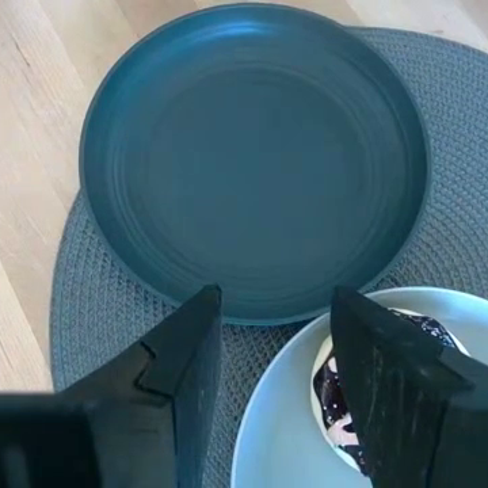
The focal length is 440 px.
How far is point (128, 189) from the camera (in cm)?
25.7
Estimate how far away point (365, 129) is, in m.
0.27
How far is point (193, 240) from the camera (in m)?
0.25
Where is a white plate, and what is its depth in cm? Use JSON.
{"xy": [286, 458], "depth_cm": 22.2}
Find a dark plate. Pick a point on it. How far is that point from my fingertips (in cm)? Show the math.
Where the fingertips would meet: at (277, 319), depth ≈ 10.9 cm
Dark plate: at (254, 148), depth ≈ 27.1 cm
Ahead = object depth − fingertip depth = 27.1 − 10.9 = 16.2 cm
Right of the fingertips ≈ 0.1 cm
Down from the fingertips ≈ -7.8 cm
Total distance = √(ahead² + right² + down²) = √(16.2² + 0.1² + (-7.8)²) = 18.0 cm
